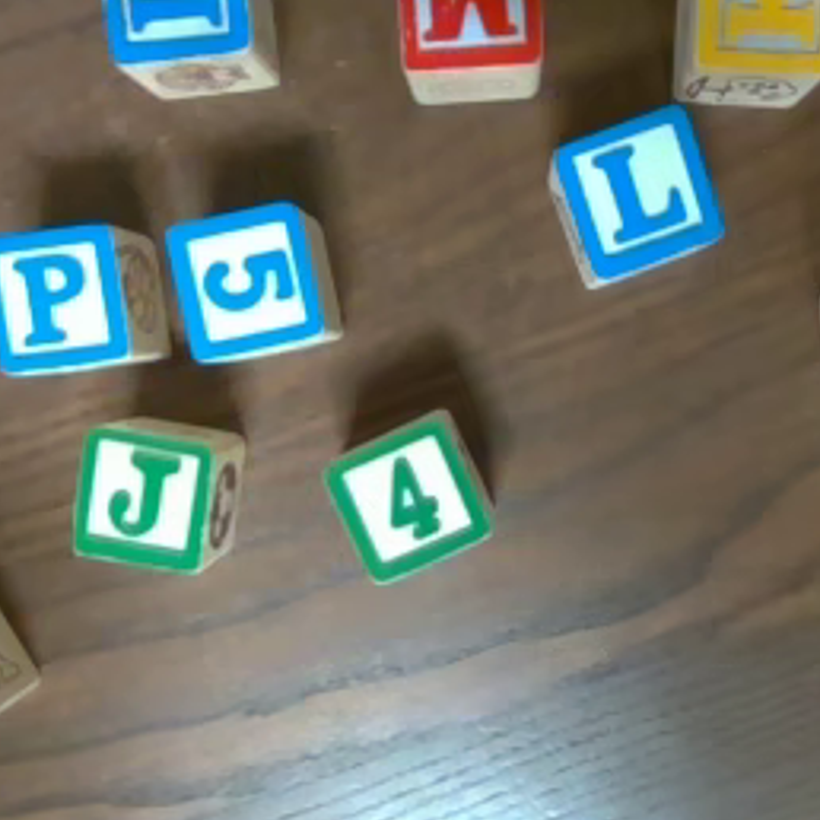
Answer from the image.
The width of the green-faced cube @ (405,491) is 1.3 inches.
